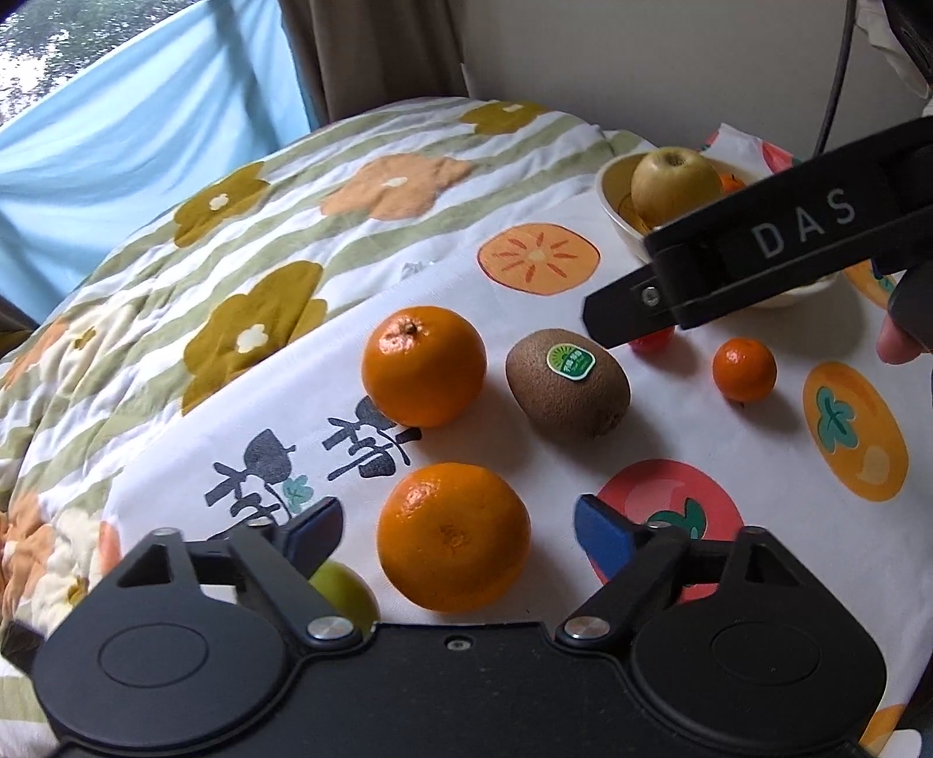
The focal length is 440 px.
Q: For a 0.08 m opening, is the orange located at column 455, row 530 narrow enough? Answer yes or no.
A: yes
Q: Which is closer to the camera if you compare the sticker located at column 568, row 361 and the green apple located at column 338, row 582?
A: the green apple
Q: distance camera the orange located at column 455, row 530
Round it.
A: approx. 14 cm
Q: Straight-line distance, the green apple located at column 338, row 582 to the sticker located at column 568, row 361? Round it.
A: approx. 13 cm
